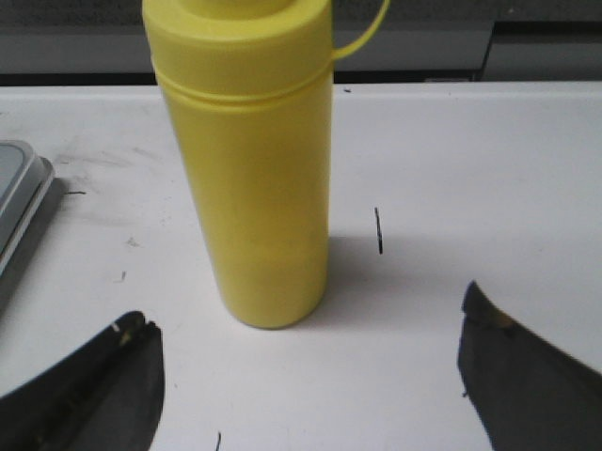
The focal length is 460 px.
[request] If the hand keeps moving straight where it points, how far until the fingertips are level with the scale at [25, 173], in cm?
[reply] Looks like 17.6 centimetres.
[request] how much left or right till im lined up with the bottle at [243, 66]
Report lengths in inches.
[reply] Maybe 0.8 inches left.
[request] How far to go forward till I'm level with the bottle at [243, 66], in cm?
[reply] Approx. 4.5 centimetres.
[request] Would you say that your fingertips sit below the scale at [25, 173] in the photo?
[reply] Yes.
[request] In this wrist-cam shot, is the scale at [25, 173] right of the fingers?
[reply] no
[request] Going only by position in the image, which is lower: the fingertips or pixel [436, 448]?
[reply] Pixel [436, 448] is lower in the image.
